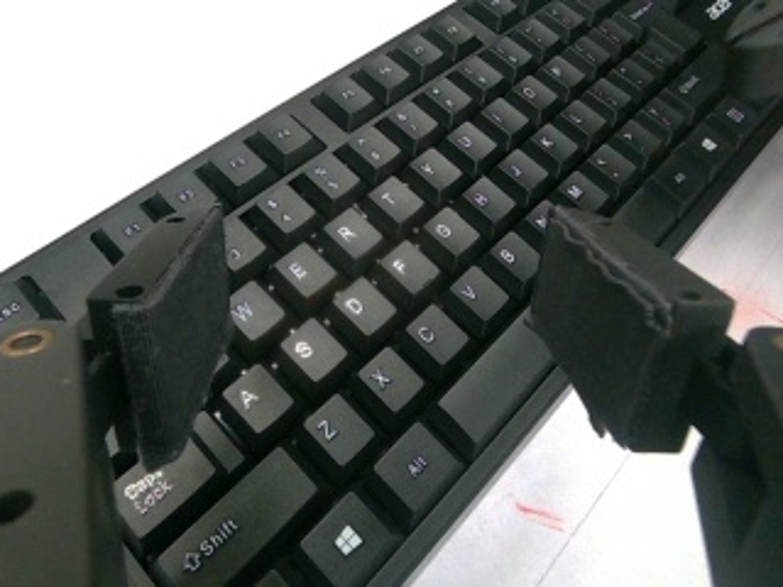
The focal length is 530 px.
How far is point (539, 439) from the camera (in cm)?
15.5
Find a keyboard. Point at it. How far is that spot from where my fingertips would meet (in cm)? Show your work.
Where the fingertips would meet: at (371, 270), depth: about 10.8 cm
Keyboard: at (529, 106), depth: about 19.0 cm
Ahead = object depth - fingertip depth = 19.0 - 10.8 = 8.2 cm
Right of the fingertips: about 6.0 cm
Down from the fingertips: about -6.2 cm
Straight-line distance = sqrt(ahead^2 + right^2 + down^2) = sqrt(8.2^2 + 6.0^2 + (-6.2)^2) = 11.9 cm
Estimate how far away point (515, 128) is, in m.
0.18
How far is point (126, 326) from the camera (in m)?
0.07
